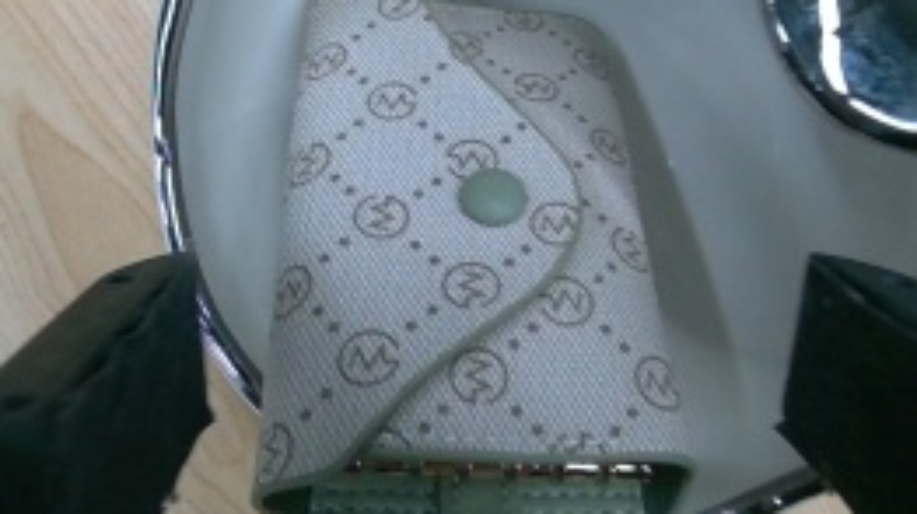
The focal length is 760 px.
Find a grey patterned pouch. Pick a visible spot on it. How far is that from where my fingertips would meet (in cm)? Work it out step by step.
Where the fingertips would meet: at (488, 302), depth: about 11.2 cm
Grey patterned pouch: at (474, 407), depth: about 10.5 cm
Forward = object depth - fingertip depth = 10.5 - 11.2 = -0.7 cm
Right of the fingertips: about -0.3 cm
Down from the fingertips: about 1.4 cm
Total distance = sqrt(forward^2 + right^2 + down^2) = sqrt((-0.7)^2 + (-0.3)^2 + 1.4^2) = 1.6 cm
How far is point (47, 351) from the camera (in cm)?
7.4
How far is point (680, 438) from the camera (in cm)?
10.8
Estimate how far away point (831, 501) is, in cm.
21.8
